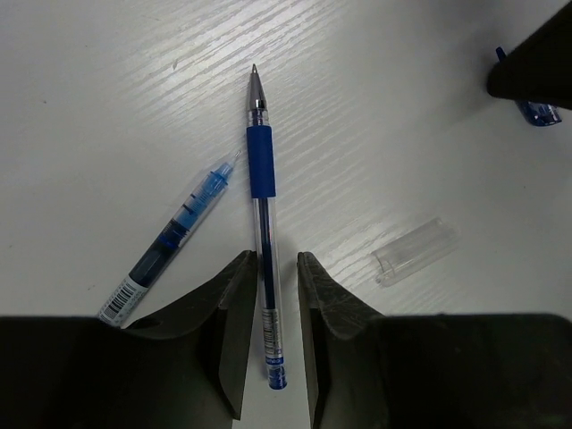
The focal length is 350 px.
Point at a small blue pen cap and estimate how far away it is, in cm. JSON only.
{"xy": [539, 113], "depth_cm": 17.5}
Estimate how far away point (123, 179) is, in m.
0.136
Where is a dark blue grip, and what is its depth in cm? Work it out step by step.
Position in the image: (259, 136)
Edge pixels: (258, 126), (263, 198)
Span in pixels = √((263 - 258)² + (198 - 126)²) = 72 px
Actual span ≈ 2.9 cm
Distance from the camera = focal length · actual span / span in pixels = 350 · 2.9 / 72 = 14.1 cm
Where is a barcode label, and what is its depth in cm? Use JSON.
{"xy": [130, 292], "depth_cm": 13.4}
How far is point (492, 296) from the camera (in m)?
0.179
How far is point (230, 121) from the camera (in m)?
0.144
